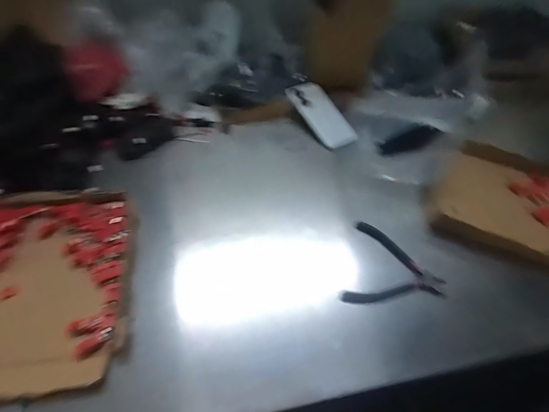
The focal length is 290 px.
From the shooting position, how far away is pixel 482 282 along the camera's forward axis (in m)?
0.428

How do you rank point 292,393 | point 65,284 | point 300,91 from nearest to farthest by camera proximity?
point 65,284 → point 292,393 → point 300,91

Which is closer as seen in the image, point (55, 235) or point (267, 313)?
point (55, 235)

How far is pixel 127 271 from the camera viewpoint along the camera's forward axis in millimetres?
402

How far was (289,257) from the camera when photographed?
60.8 centimetres

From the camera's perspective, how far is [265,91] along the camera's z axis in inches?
24.50

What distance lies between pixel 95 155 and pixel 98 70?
176 millimetres

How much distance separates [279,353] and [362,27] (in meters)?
0.679

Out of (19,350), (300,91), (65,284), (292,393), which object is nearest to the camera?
(19,350)

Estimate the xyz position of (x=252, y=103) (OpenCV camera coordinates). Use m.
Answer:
(-0.046, -0.218, 0.623)

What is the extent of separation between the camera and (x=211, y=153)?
59.6cm

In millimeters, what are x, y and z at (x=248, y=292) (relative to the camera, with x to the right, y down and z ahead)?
(-53, 180, 605)

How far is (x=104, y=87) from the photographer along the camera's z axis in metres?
0.587

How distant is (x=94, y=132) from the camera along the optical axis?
52.9cm

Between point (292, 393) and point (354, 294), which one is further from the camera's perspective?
point (292, 393)

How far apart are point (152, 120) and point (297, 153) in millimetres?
296

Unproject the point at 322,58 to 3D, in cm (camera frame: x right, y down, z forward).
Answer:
(11.3, -34.7, 68.7)

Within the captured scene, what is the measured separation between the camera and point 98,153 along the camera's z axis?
0.536m

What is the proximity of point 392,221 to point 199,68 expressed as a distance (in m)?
0.484

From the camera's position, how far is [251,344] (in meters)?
0.582

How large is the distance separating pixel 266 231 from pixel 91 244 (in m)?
0.319

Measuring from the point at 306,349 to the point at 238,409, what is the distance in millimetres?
160
